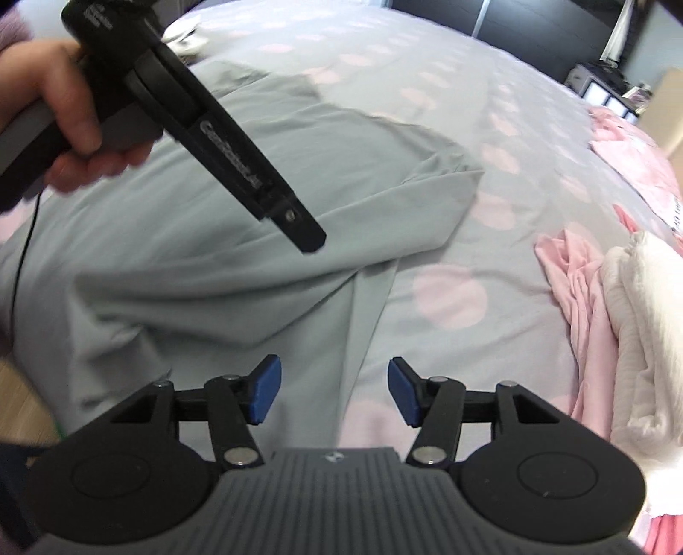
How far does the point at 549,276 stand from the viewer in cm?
29.0

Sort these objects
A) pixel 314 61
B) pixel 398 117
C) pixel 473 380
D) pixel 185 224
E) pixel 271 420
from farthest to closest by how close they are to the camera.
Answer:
1. pixel 314 61
2. pixel 398 117
3. pixel 185 224
4. pixel 473 380
5. pixel 271 420

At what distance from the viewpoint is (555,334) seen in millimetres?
263

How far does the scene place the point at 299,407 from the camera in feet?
0.664

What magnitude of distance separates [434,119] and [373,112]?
102 millimetres

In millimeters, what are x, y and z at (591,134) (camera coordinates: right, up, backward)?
(783, 473, -670)

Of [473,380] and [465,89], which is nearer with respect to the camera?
[473,380]

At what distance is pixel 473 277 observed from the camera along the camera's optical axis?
28.1 centimetres

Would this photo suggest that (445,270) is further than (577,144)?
No

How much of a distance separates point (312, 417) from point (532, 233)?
32.3 centimetres

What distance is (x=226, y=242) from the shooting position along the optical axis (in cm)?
26.1

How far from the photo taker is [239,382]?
0.096 meters

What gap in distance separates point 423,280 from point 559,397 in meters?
0.170

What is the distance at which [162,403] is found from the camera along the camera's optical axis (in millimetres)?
71

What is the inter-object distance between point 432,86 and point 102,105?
0.610 m

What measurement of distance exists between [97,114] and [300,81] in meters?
0.432

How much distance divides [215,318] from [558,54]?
2567 mm

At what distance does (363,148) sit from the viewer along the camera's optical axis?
1.182ft

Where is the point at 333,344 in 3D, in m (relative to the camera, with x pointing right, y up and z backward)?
(-0.003, -0.040, -0.228)

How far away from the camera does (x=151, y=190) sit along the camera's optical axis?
0.280 metres

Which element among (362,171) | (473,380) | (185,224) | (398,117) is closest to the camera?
(473,380)

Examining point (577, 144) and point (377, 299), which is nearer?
point (377, 299)

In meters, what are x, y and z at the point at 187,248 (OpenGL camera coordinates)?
(-0.129, 0.034, -0.252)
